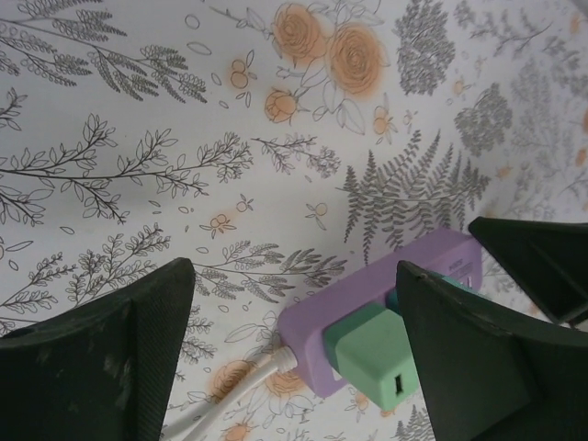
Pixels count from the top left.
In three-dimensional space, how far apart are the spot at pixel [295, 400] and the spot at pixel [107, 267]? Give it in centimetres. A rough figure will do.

Somewhere around 15 centimetres.

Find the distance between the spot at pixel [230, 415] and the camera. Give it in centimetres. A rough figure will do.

Estimated at 22 centimetres.

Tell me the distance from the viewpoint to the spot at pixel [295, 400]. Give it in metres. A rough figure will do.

The spot at pixel [295, 400] sits about 0.24 metres away.

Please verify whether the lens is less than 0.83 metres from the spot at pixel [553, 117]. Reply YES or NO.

YES.

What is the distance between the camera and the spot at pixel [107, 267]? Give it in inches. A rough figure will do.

Depth: 7 inches.

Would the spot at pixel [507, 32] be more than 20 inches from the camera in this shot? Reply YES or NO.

NO.

